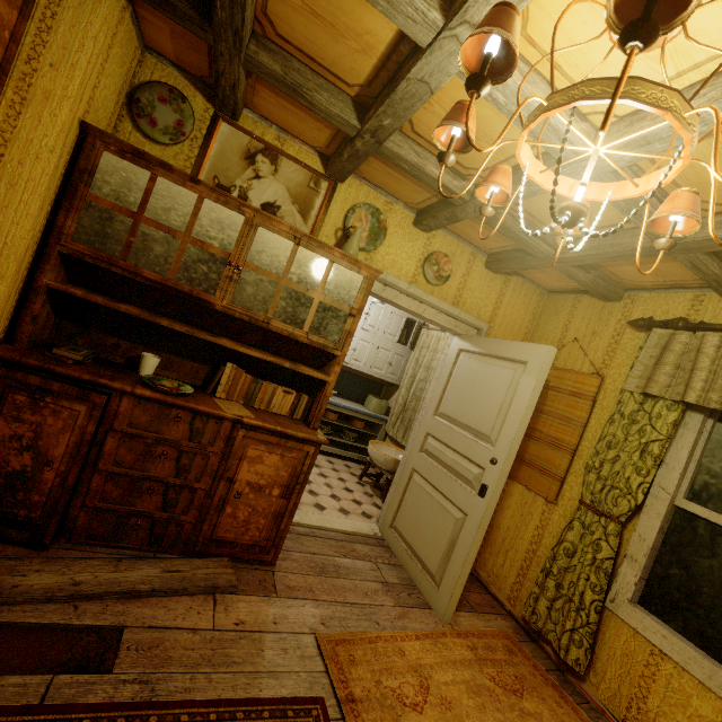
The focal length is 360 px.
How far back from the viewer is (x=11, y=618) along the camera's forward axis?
1541mm

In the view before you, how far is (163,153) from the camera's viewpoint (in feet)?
7.93

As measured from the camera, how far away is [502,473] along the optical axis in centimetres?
254

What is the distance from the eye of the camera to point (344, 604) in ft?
7.89

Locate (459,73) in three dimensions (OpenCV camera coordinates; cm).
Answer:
(41, -118, 149)

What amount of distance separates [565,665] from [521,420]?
1.77m

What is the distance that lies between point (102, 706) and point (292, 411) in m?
1.71

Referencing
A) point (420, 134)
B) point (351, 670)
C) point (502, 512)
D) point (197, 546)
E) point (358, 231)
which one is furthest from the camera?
point (502, 512)

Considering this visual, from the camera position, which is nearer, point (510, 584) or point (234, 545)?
point (234, 545)

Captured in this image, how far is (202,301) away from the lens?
2.22 m

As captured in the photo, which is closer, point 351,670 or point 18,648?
point 18,648

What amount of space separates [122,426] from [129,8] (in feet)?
7.47

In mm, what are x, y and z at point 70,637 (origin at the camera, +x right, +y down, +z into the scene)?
(-1268, 1209, 1576)

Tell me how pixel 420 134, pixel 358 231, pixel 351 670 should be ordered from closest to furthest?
pixel 351 670 → pixel 420 134 → pixel 358 231

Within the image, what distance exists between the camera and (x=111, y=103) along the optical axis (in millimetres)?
2131

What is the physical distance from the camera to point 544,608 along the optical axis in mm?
2693

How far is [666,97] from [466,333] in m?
2.62

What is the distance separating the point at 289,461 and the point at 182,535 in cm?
78

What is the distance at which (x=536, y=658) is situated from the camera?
261cm

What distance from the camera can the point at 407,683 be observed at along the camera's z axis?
1.96 m

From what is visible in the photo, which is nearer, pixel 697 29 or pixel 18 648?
pixel 697 29

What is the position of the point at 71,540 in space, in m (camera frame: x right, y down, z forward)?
(-1.64, 1.02, 2.05)

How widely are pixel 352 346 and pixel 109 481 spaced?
3655 millimetres
